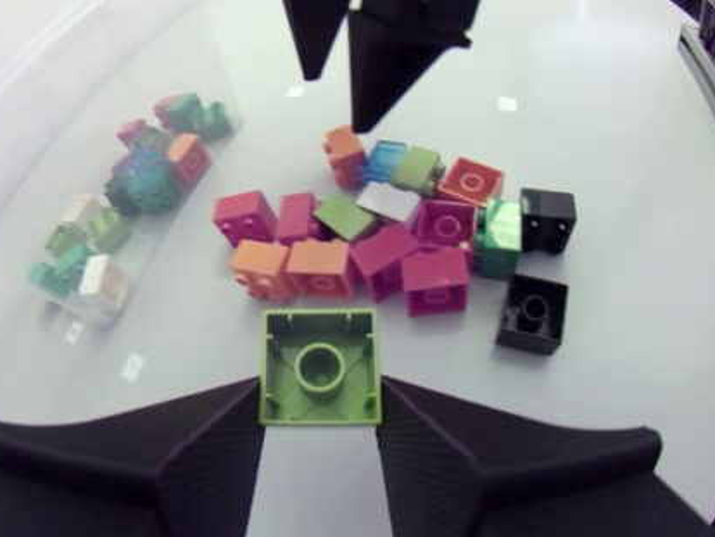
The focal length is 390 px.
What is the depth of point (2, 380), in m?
0.278
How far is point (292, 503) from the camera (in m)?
0.172
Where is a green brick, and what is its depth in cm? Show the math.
Location: (322, 370)
Edge pixels: (320, 311), (320, 425)
Apparent span = 425 - 311 = 114 px
Real span ~ 3.0 cm
Distance from the camera = focal length * real span / apparent span = 390 * 3.0 / 114 = 10.3 cm
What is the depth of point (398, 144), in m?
0.229
